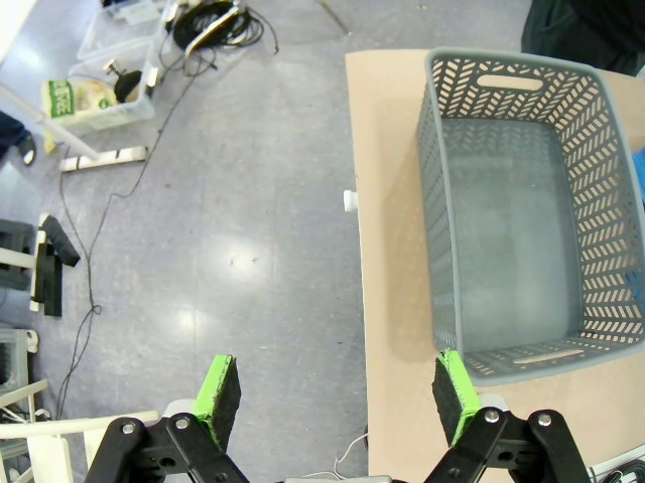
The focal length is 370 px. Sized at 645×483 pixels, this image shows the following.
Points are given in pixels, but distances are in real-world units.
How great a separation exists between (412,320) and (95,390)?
1.481 meters

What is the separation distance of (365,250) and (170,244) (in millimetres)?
1125

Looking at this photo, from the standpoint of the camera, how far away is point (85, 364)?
4.174 ft

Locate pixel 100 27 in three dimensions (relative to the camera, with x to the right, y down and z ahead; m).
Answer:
(-1.250, -1.196, 1.521)

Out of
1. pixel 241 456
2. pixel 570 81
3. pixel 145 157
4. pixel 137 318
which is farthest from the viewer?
pixel 145 157

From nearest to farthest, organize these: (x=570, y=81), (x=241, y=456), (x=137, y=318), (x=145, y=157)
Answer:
(x=570, y=81) → (x=241, y=456) → (x=137, y=318) → (x=145, y=157)

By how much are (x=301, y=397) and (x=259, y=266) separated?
49.0 centimetres

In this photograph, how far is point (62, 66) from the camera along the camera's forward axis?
1.677m

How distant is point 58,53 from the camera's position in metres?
1.715

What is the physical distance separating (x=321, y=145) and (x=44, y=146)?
1501mm

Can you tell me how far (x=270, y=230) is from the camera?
4.280 feet

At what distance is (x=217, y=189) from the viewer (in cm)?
135.3

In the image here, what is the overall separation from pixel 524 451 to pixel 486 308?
326 mm

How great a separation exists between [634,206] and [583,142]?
0.383 ft

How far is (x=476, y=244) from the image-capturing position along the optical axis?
390 mm

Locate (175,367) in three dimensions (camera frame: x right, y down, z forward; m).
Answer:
(-0.554, 0.476, 1.242)

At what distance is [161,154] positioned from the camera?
1.407m

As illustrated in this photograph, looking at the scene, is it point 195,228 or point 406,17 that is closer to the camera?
point 195,228

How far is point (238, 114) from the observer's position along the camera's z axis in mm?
1407

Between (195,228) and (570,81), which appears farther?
(195,228)

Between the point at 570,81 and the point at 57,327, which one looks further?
the point at 57,327

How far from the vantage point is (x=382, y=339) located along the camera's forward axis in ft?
1.254

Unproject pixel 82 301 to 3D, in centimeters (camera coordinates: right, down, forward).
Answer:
(-103.9, 26.0, 132.3)
